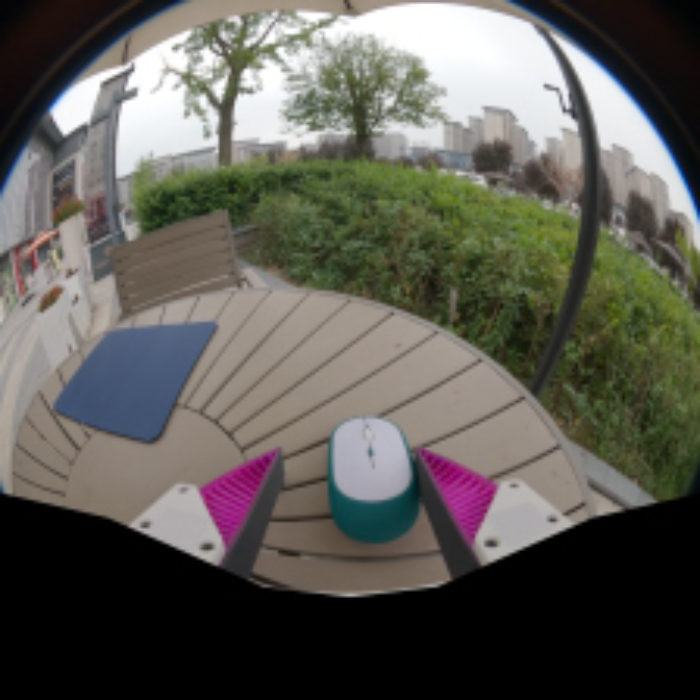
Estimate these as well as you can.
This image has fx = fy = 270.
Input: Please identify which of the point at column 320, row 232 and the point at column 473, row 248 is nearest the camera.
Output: The point at column 473, row 248.
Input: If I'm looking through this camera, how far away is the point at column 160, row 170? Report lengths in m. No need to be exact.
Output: About 3.2 m.
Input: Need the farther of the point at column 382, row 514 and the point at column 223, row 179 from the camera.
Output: The point at column 223, row 179.
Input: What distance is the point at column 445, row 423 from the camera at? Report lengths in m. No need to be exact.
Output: About 0.2 m.
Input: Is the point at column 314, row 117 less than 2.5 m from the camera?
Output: No.
